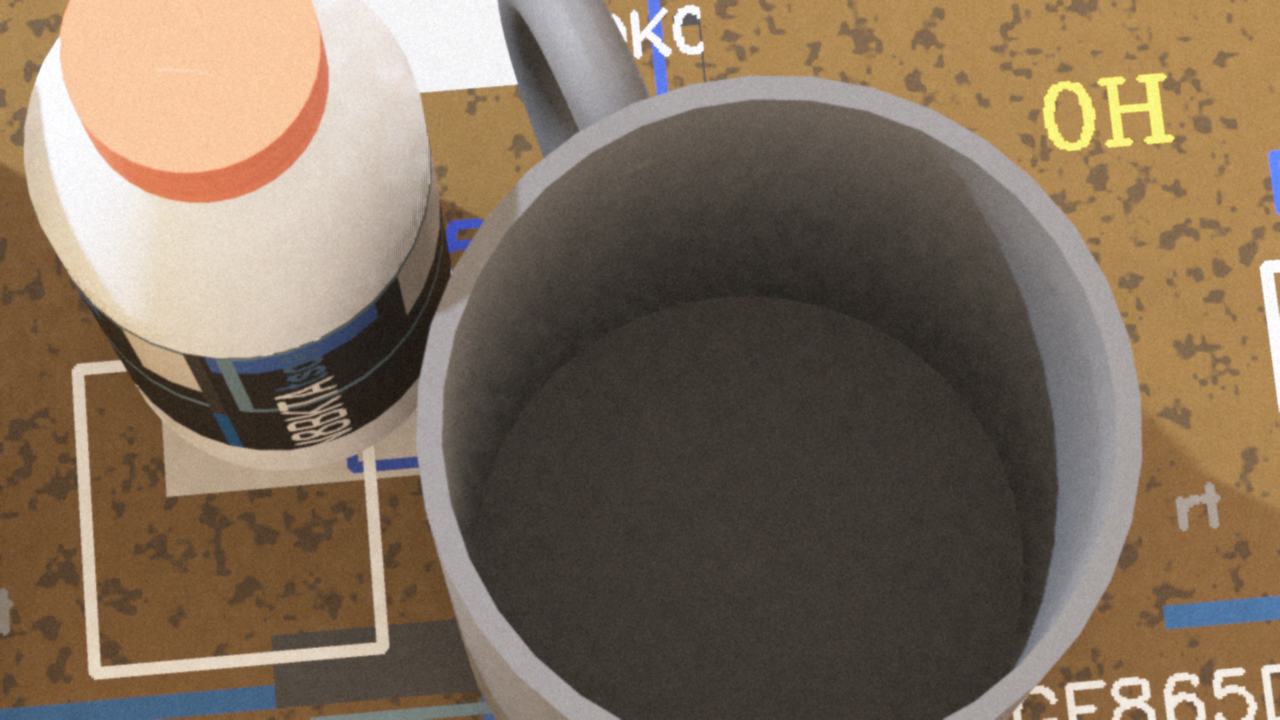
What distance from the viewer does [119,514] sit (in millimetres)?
521

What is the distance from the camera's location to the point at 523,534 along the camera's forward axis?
0.517 meters

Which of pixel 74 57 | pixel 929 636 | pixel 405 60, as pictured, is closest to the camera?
pixel 74 57

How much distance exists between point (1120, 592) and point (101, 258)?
0.547 ft

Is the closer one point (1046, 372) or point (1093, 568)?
point (1093, 568)

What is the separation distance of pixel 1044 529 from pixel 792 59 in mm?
90

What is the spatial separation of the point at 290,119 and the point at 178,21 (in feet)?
0.058

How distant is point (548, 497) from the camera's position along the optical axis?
1.700 ft

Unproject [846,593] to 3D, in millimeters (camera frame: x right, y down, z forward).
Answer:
(30, 34, 515)

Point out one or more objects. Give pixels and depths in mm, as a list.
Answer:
- bottle [246, 215]: 423 mm

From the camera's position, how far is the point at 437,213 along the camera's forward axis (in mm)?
474

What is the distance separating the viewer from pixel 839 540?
1.696 feet

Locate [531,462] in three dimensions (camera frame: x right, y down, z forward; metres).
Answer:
(-0.016, 0.015, 0.519)

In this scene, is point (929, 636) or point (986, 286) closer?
point (986, 286)

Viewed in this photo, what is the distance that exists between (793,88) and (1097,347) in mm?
48

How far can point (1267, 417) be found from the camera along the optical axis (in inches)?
20.69

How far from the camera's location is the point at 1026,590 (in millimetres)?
510

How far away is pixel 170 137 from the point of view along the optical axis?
15.97 inches
